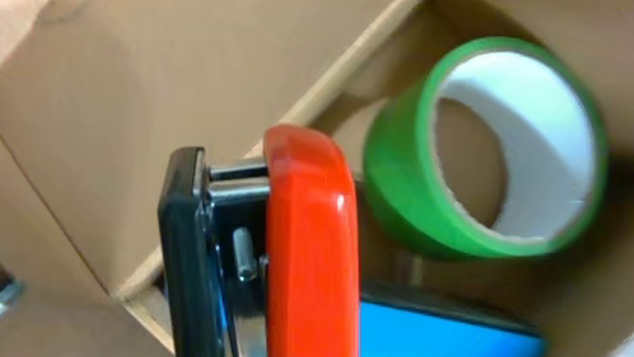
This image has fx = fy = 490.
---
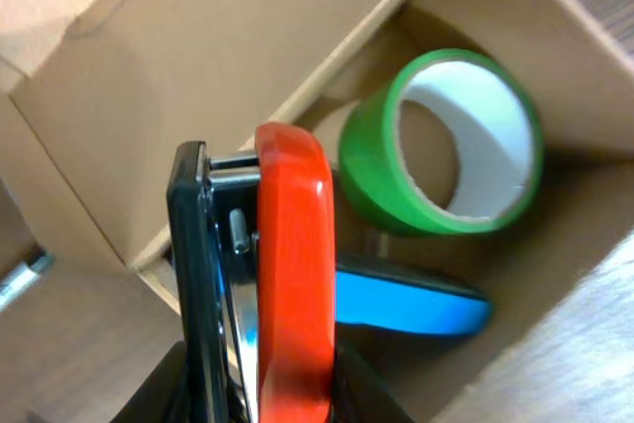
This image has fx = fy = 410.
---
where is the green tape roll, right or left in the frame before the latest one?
right
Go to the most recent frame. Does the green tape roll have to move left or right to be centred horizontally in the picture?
left
